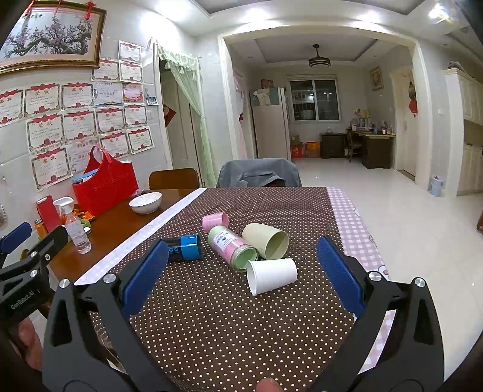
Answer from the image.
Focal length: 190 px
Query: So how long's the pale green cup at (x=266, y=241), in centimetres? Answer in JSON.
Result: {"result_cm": 11.9}
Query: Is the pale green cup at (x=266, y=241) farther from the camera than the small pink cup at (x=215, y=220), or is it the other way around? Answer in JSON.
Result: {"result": "small pink cup"}
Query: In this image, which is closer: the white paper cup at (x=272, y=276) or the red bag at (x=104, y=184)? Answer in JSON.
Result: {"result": "white paper cup"}
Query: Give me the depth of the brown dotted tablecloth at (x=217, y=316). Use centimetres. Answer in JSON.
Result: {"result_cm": 28.3}
